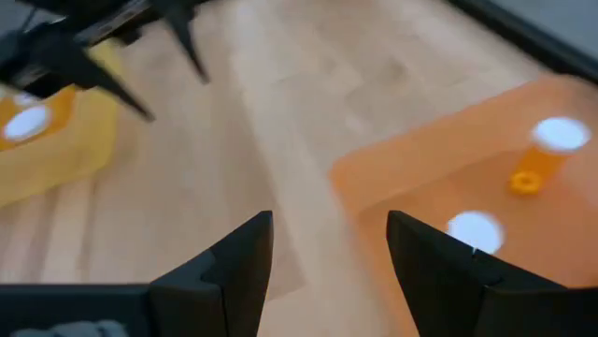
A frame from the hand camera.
> If someone wants to set a spoon beside the small orange translucent pill bottle at <562, 134> on the same side as the gripper, which side, right or left, in the camera's view should they use?
A) right
B) left
B
> Which side, right or left, should the arm veer to deliberately nudge the yellow bin at <50, 164>?
A) right
B) left
B
